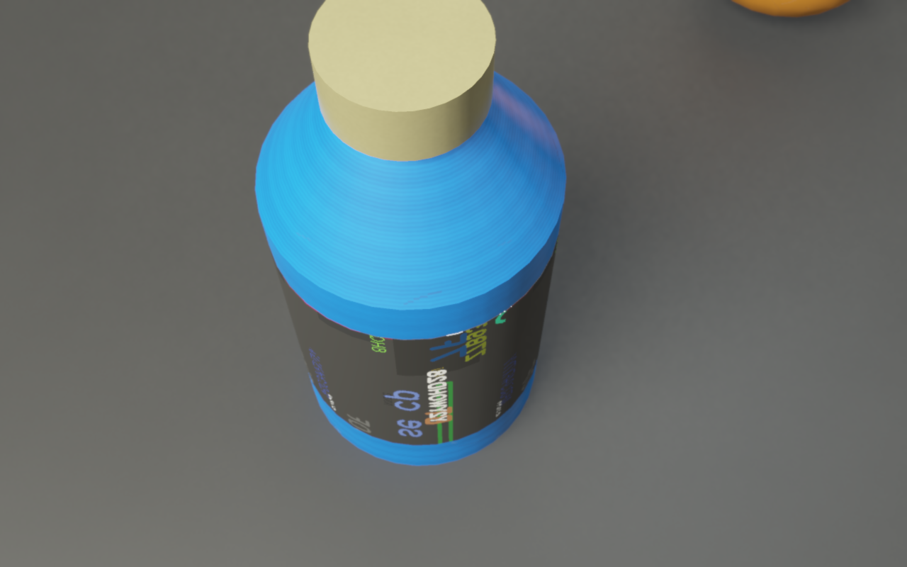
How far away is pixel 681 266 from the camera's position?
28.6cm

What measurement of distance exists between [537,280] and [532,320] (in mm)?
18

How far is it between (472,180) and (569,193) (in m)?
0.13

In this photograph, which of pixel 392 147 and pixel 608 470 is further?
pixel 608 470

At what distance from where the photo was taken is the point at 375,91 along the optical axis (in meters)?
0.16

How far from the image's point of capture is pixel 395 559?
0.25 metres

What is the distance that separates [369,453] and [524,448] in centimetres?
3.9

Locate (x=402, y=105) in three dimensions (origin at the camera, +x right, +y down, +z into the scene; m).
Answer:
(-0.008, -0.027, 0.158)

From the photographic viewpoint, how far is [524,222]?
7.31 inches

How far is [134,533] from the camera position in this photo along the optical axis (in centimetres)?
25.1

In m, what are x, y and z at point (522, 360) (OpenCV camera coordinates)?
(0.015, 0.017, 0.231)

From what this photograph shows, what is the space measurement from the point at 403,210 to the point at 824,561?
145 mm

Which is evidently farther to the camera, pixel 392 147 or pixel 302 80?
pixel 302 80

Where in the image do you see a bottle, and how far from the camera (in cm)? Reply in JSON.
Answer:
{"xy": [413, 227], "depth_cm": 17.7}

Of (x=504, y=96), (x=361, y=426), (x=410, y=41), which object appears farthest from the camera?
(x=361, y=426)

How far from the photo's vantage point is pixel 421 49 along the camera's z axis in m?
0.16

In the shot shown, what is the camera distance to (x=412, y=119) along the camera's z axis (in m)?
0.16

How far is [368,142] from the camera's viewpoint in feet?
0.55
